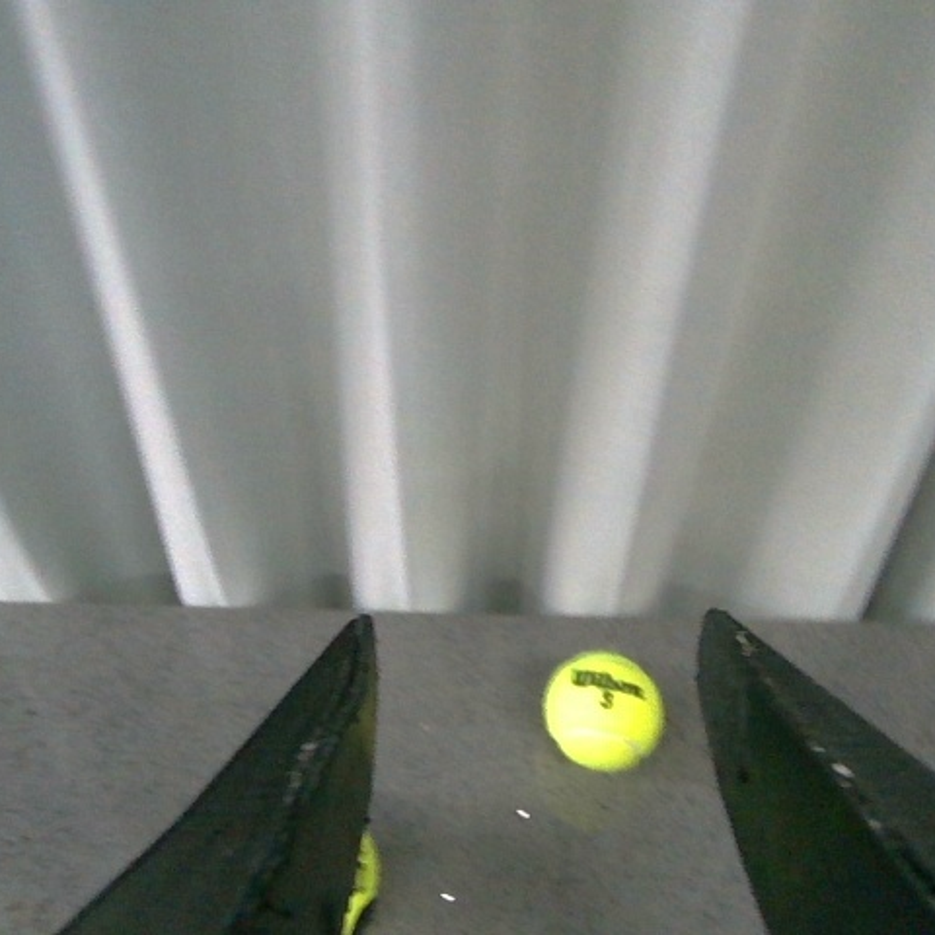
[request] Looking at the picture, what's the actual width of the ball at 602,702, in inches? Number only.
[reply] 2.8
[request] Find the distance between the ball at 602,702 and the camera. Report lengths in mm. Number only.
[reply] 458
